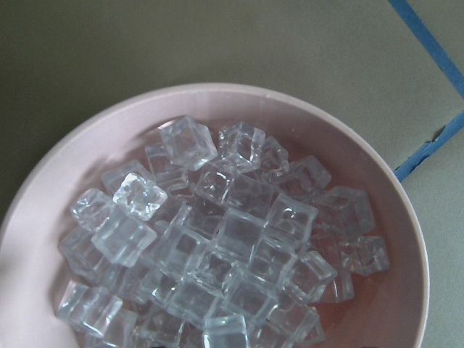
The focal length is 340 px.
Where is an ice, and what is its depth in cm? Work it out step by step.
Location: (187, 141)
Edges: (178, 119), (198, 168)
Span in pixels = √((198 − 178)² + (168 − 119)²) = 53 px
Real span ≈ 2.9 cm
Distance = focal length × real span ÷ span in pixels = 340 × 2.9 ÷ 53 = 18.6 cm
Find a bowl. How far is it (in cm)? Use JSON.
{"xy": [386, 315], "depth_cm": 18.2}
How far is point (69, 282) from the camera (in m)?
0.194
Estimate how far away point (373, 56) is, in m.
0.243
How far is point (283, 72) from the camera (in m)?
0.241
